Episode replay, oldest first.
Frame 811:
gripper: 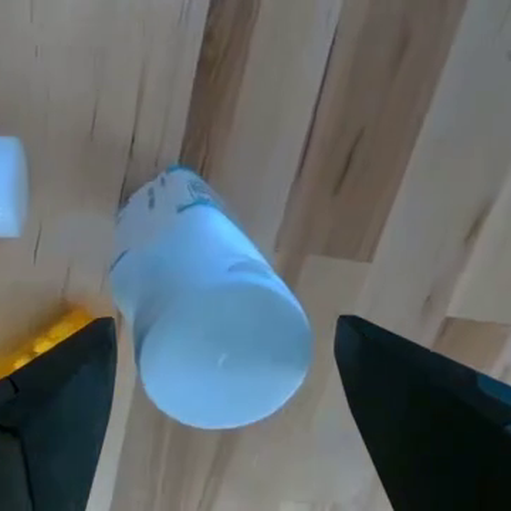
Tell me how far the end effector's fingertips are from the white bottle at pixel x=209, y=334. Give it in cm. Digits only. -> 1.7
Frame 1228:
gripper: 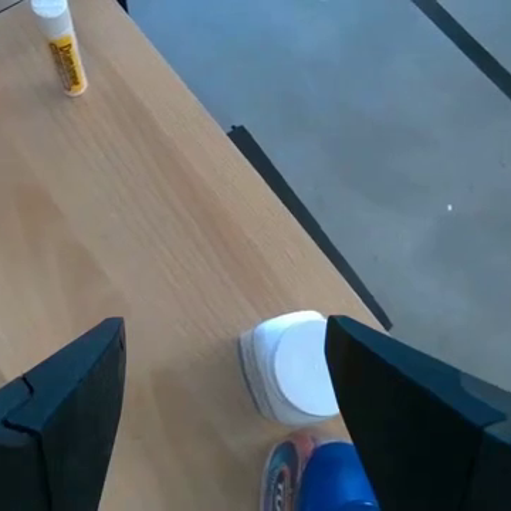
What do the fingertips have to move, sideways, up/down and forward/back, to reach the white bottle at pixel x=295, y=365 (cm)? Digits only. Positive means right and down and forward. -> (3.3, 5.1, 6.3)
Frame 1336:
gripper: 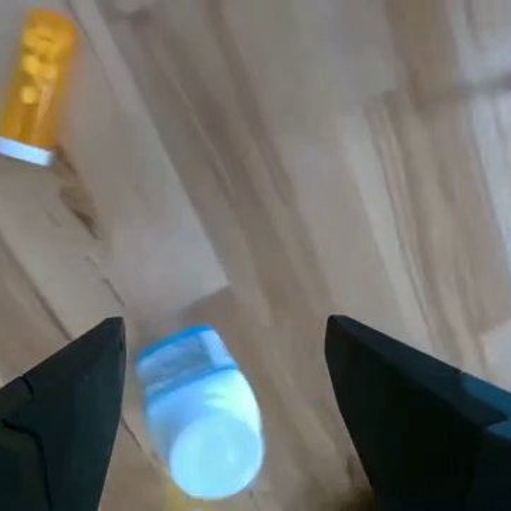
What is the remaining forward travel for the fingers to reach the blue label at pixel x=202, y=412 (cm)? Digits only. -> 5.1
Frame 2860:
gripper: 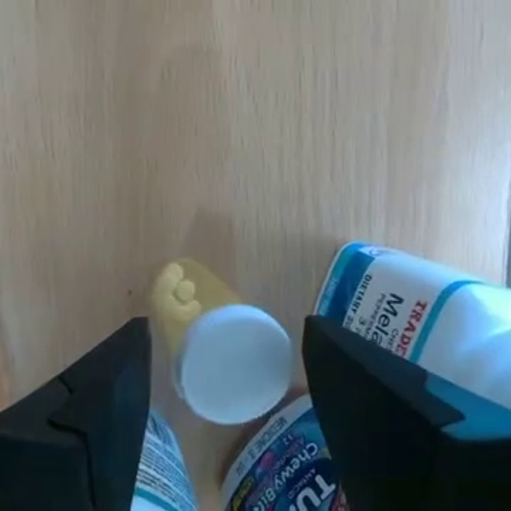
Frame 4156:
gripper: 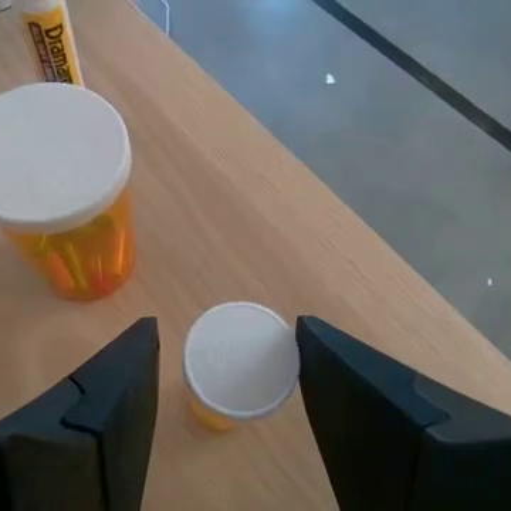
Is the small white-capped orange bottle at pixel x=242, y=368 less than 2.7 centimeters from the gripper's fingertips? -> yep
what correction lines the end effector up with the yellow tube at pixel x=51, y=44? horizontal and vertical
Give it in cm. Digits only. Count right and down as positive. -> (-6.1, -7.0)
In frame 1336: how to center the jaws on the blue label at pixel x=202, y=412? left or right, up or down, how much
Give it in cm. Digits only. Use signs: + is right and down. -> (-0.5, 6.4)
